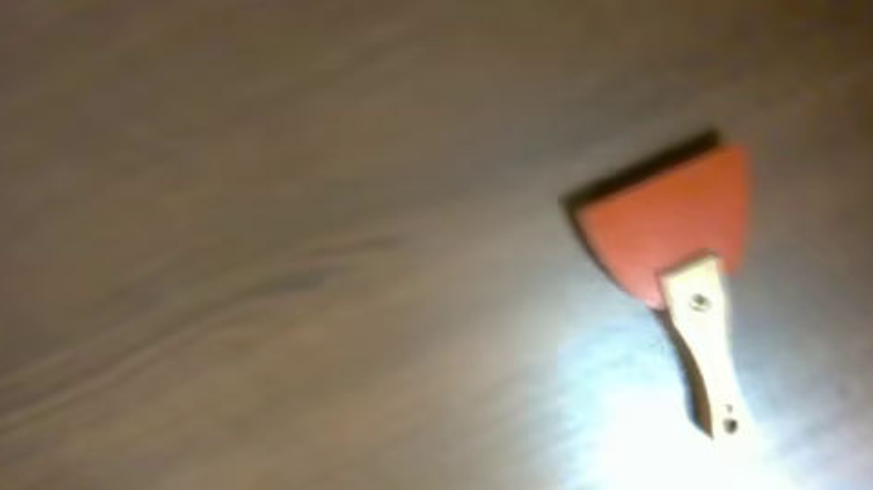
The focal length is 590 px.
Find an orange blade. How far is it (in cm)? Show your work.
Position in the image: (669, 219)
Opposite edges: (601, 265), (748, 201)
Size in the image = sqrt((748 - 601)^2 + (265 - 201)^2) = 160 px
True size: about 9.1 cm
Distance = focal length * true size / size in the image = 590 * 9.1 / 160 = 33.6 cm
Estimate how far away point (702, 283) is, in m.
0.335
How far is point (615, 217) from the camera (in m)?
0.319
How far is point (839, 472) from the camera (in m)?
0.412
